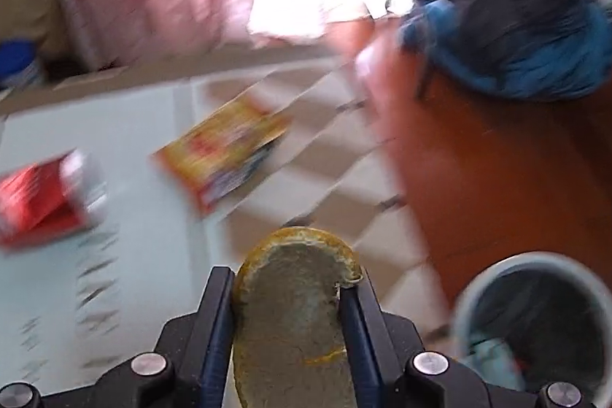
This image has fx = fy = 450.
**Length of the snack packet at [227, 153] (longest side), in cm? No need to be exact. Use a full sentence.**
Based on the photo, the length of the snack packet at [227, 153] is estimated at 11 centimeters.

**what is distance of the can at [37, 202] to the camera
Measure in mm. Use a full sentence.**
The can at [37, 202] appears at a camera distance of 324 millimeters.

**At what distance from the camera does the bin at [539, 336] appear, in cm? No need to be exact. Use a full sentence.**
In camera coordinates, the bin at [539, 336] has a depth of 58 centimeters.

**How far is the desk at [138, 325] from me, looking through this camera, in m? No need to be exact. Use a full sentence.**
In this image, the depth of the desk at [138, 325] is roughly 0.31 meters.

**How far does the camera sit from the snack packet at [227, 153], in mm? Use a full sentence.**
The camera is separated from the snack packet at [227, 153] by 390 millimeters.

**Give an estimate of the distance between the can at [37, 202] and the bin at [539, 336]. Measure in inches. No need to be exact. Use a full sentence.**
In the real scene, the can at [37, 202] and the bin at [539, 336] are separated by 27 inches, point to point.

